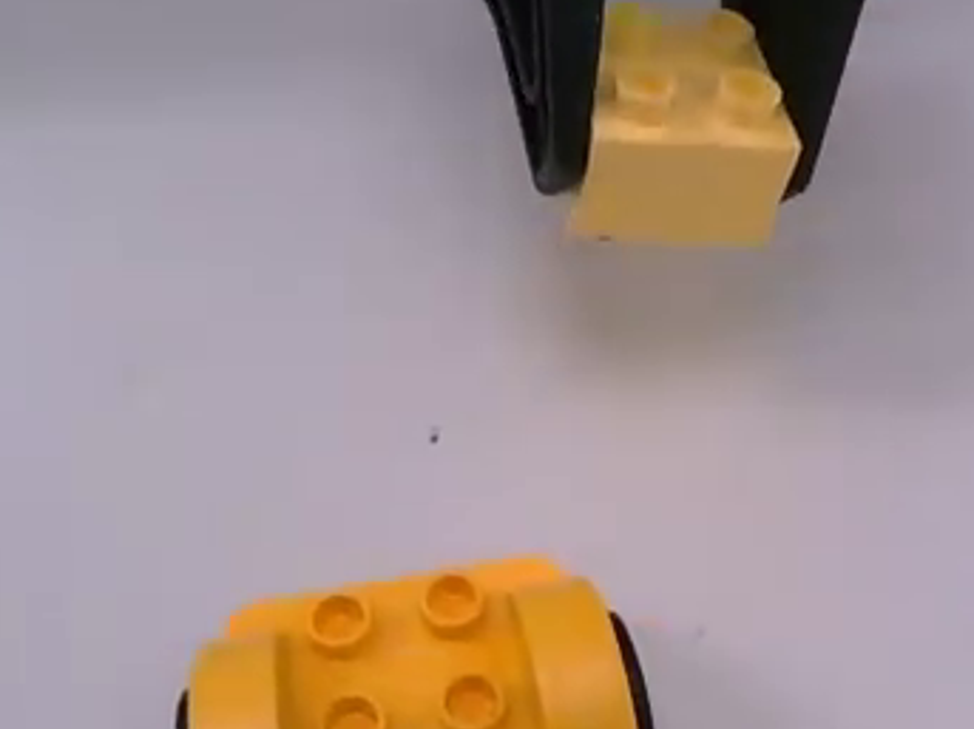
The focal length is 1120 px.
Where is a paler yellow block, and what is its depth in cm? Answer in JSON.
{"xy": [697, 148], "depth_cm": 16.2}
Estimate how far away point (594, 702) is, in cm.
13.8
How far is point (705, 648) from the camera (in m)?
0.176
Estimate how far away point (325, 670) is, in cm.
15.2
